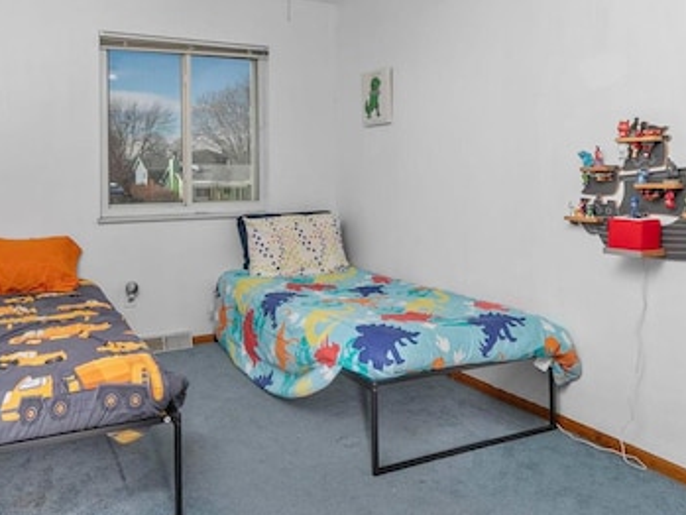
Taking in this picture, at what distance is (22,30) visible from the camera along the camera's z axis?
10.2 ft

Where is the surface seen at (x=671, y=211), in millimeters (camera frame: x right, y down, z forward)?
(1244, -197, 2426)

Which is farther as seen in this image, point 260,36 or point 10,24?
point 260,36

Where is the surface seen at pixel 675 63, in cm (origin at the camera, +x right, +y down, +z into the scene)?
(125, -76, 236)

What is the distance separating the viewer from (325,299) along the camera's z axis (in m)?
3.14

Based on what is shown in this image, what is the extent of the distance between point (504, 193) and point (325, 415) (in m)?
1.47

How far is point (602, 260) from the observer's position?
8.87 ft

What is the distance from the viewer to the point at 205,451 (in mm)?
2485

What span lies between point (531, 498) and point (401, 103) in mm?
2357

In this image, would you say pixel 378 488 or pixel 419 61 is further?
pixel 419 61

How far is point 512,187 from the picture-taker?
10.0ft

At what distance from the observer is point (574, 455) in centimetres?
269

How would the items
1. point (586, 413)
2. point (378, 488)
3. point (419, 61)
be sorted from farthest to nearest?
point (419, 61)
point (586, 413)
point (378, 488)

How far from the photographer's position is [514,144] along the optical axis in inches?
119

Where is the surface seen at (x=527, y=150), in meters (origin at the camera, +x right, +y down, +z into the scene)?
(0.89, -0.55, 2.96)

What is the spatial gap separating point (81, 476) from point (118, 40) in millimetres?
2702

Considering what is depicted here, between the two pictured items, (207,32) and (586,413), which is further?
(207,32)

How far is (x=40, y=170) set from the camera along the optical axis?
3.27m

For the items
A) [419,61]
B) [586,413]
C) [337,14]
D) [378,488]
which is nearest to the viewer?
[378,488]

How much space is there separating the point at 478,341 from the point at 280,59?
8.39 ft

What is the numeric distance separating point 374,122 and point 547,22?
1364mm

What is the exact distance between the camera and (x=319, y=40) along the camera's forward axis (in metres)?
4.25

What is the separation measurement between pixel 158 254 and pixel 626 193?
2706mm
